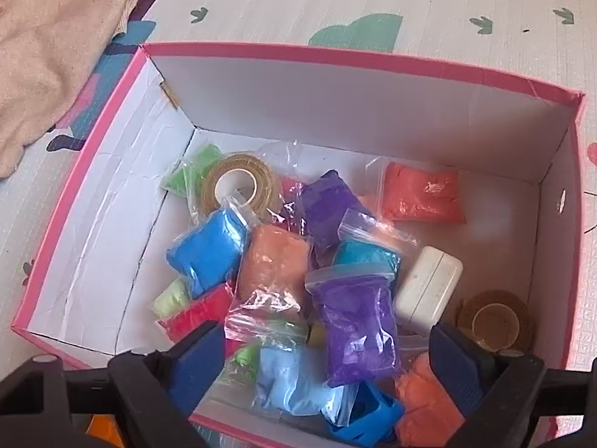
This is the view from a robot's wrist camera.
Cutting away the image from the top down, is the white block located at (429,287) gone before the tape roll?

No

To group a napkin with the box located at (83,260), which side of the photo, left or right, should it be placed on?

Left

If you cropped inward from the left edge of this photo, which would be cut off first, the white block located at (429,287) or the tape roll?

The tape roll

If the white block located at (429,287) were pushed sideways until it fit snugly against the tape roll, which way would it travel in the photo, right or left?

Left

